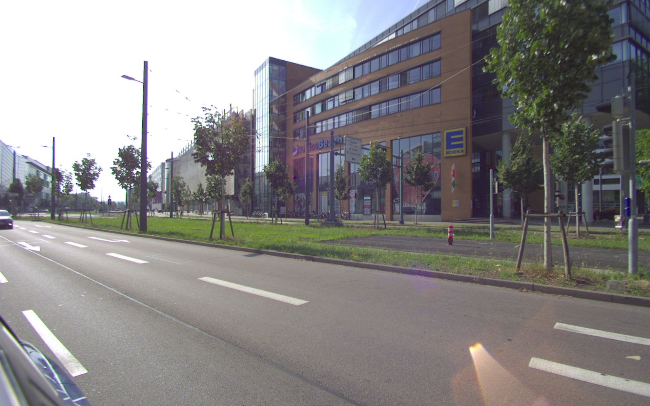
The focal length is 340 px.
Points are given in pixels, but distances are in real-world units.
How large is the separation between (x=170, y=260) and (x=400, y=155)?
29.7 m

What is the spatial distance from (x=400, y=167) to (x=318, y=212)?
14.0m

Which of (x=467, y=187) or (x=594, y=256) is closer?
(x=594, y=256)

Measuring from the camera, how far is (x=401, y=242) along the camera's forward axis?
15671 millimetres

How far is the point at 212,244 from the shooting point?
12.3 m

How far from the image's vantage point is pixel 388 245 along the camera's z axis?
1434 cm

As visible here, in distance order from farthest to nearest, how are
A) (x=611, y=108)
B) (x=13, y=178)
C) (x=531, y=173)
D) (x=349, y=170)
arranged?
1. (x=13, y=178)
2. (x=349, y=170)
3. (x=531, y=173)
4. (x=611, y=108)

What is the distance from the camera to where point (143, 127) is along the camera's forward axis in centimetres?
1914

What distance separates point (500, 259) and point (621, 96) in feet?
15.2

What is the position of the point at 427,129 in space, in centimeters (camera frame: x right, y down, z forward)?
(1228, -854, 4062)

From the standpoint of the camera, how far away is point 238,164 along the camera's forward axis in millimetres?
14347

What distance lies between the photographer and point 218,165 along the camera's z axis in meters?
14.5

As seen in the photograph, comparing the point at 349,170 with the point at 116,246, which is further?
the point at 349,170

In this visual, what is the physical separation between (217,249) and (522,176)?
80.7 feet

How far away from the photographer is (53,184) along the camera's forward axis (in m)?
37.0

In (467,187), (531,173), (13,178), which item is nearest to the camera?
(531,173)

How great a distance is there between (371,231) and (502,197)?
25826mm

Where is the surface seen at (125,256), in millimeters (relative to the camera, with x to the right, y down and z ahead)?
(-6138, 1594, 10308)

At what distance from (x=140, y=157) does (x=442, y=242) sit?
769 inches

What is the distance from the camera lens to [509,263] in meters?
8.46

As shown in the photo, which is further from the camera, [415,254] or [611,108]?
[415,254]

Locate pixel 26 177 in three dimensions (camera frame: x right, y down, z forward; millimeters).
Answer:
(-39886, -3346, 44554)

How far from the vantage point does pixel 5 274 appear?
7.70m
